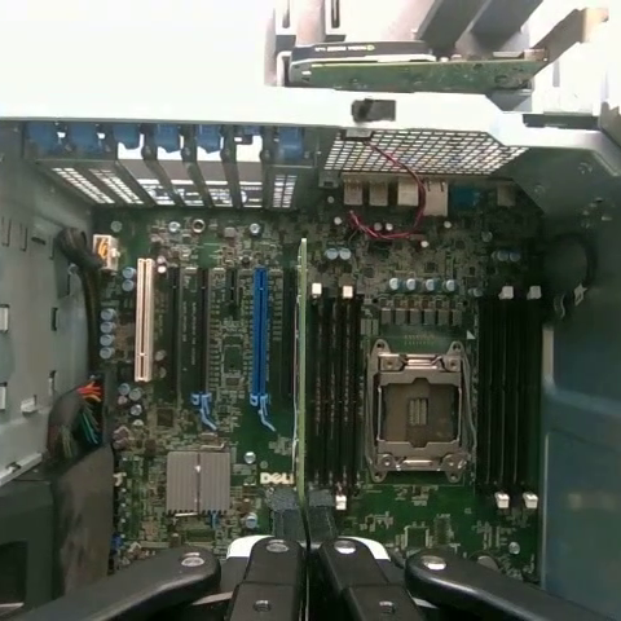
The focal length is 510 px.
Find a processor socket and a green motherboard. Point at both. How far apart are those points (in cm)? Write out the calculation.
Processor socket: at (418, 401), depth ≈ 37.0 cm
Green motherboard: at (256, 326), depth ≈ 36.5 cm
Gap across the image ≈ 12.9 cm
Depth gap = 37.0 - 36.5 = 0.5 cm
Straight-line distance = √(gap across the image² + depth gap²) = √(12.9² + 0.5²) = 12.9 cm
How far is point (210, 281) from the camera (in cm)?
36.8
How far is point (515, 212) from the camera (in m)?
0.377
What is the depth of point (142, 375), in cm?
35.6
